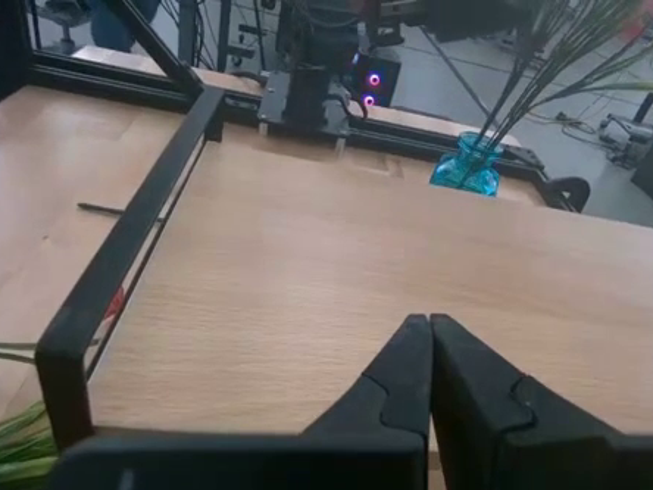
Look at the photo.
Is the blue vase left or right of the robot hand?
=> Looks like right.
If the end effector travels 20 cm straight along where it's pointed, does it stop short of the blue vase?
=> yes
